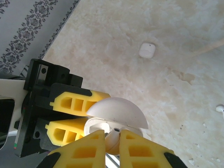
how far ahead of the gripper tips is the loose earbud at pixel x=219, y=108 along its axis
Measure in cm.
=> 20.8 cm
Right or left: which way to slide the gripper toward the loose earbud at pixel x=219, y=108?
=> right
